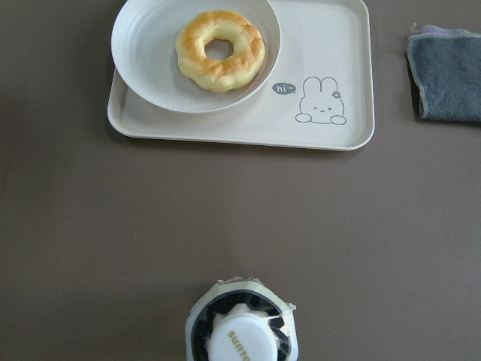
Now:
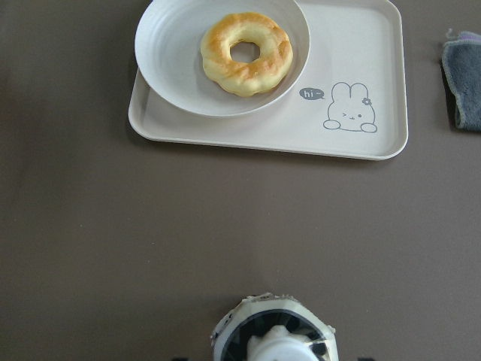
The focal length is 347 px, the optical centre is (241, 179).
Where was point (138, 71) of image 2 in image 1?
[115, 69]
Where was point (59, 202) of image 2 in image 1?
[43, 199]
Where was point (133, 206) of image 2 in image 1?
[115, 201]
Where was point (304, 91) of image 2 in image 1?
[277, 86]
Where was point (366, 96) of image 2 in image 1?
[335, 90]
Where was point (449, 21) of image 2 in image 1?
[414, 15]
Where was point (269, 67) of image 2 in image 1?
[242, 64]
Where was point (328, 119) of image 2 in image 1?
[300, 112]
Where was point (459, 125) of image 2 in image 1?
[423, 116]
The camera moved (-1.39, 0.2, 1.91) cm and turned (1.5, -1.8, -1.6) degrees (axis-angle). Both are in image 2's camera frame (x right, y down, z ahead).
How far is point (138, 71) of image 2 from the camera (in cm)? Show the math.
Same point in image 1: (115, 69)
Lens distortion: small
Corrected for the turn = (115, 69) rotated by (-1.5, 1.8, 1.6) degrees = (131, 77)
Parallax in x = 131 - 138 = -7 px, too small to triangulate
Depth ≈ 40.4 cm
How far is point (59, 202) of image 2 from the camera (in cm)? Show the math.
Same point in image 1: (43, 199)
Lens distortion: small
Corrected for the turn = (43, 199) rotated by (-1.5, 1.8, 1.6) degrees = (56, 202)
Parallax in x = 56 - 59 = -3 px, too small to triangulate
Depth ≈ 36.6 cm
